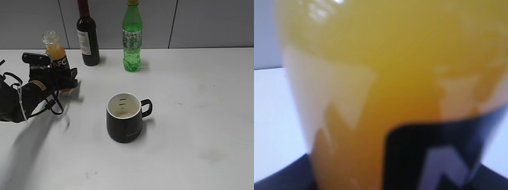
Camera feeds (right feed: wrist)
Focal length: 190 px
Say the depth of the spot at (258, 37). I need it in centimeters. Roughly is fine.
22 centimeters
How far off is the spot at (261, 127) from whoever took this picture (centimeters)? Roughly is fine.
15 centimeters
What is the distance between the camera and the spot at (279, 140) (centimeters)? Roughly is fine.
14 centimeters
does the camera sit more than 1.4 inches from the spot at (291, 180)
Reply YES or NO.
YES
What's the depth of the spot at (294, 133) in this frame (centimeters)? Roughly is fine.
15 centimeters
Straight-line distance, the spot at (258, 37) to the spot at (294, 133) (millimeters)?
139 millimeters
